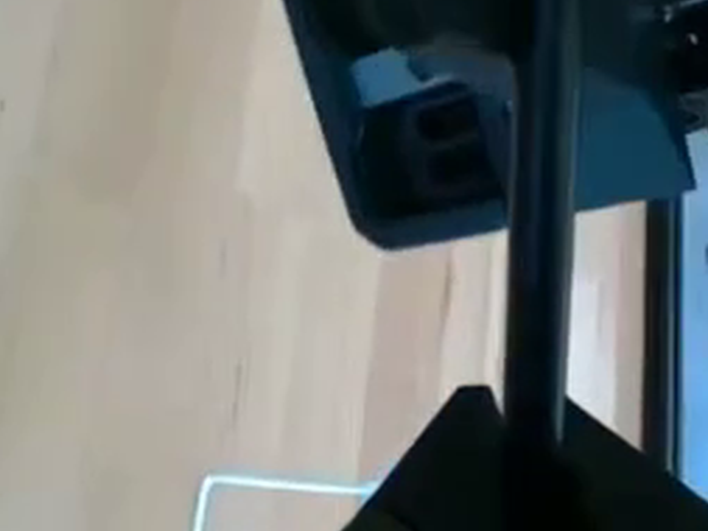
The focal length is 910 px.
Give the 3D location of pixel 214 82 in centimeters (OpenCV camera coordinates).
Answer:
(-6.5, -8.7, 43.8)

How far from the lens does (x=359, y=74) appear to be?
6.40 inches

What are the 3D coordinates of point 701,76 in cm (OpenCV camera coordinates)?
(5.4, -2.9, 13.7)

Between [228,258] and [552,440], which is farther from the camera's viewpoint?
[228,258]

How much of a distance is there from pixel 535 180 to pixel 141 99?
0.35 m

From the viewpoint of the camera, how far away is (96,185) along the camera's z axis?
392 millimetres

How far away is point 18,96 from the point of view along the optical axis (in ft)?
1.24

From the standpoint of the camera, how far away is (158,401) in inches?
15.47

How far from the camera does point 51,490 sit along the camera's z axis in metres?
0.36

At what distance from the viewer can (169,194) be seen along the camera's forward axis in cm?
41.3

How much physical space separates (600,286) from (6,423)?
386 mm

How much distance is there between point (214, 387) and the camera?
41.1 centimetres

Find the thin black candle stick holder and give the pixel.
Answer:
(533, 113)

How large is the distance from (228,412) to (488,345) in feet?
0.57

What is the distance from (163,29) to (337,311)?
0.515ft

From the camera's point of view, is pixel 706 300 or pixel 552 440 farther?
pixel 706 300

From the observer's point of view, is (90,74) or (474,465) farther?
(90,74)

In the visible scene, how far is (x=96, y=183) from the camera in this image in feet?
1.29
